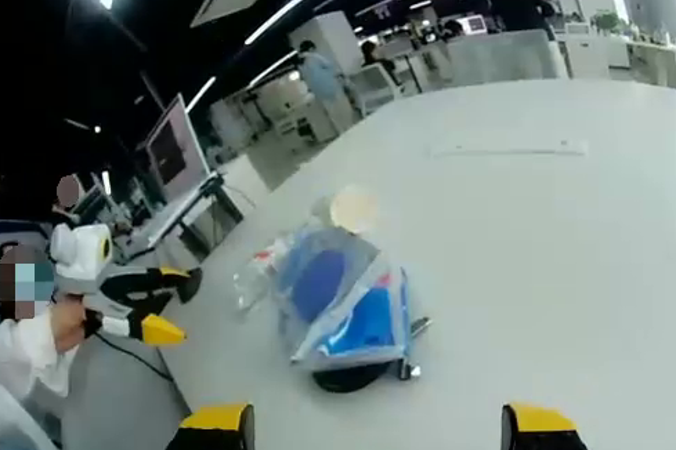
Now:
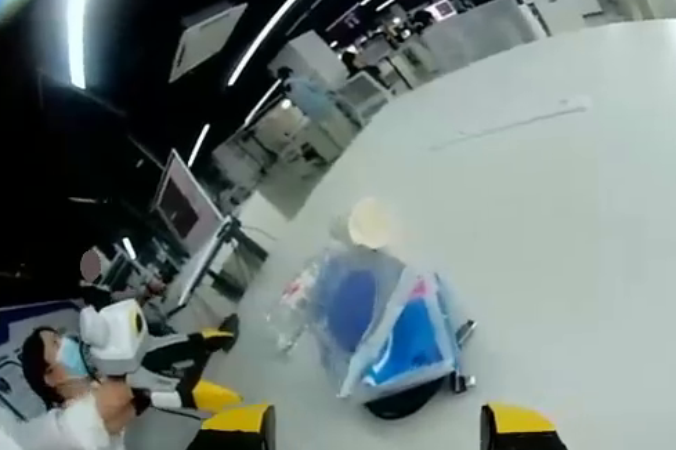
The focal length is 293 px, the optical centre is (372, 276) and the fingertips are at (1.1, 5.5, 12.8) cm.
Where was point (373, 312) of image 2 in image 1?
[338, 290]
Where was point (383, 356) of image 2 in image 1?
[340, 331]
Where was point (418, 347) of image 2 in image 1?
[373, 330]
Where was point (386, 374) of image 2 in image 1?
[340, 347]
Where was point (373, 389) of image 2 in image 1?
[325, 360]
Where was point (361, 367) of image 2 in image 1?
[319, 336]
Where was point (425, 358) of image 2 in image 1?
[378, 341]
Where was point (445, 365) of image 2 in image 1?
[396, 350]
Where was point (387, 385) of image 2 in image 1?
[339, 358]
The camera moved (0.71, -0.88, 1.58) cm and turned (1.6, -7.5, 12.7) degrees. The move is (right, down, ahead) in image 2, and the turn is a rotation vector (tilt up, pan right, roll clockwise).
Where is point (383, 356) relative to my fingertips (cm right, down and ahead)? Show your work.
Match in image 1: (340, 331)
Lens distortion: too large to triangulate
Depth: about 20.6 cm
Right of the camera: about 0.8 cm
Down from the camera: about 5.8 cm
From the fingertips = (right, down, depth) - fingertips = (0.8, 5.8, 20.6) - (1.1, 5.5, 12.8) = (-0.3, 0.3, 7.8) cm
Between the fingers? no
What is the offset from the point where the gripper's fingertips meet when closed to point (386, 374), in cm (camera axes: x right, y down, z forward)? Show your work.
Match in image 1: (340, 347)
Lens distortion: too large to triangulate
Depth: about 19.7 cm
Right of the camera: about 1.0 cm
Down from the camera: about 6.9 cm
From the fingertips = (right, down, depth) - fingertips = (1.0, 6.9, 19.7) - (1.1, 5.5, 12.8) = (-0.1, 1.4, 6.9) cm
Between the fingers? no
